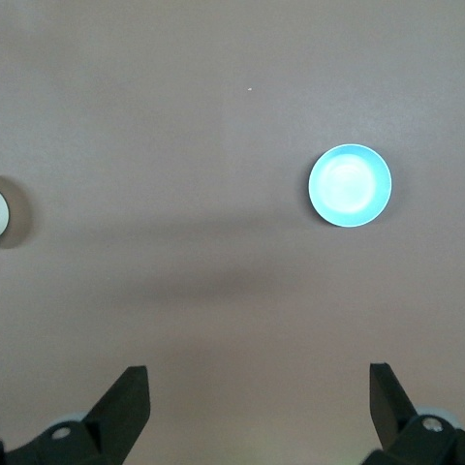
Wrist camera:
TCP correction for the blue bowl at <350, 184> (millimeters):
115 to the right; 87 up
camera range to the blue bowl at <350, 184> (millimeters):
574
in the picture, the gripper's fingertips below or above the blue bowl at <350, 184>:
below
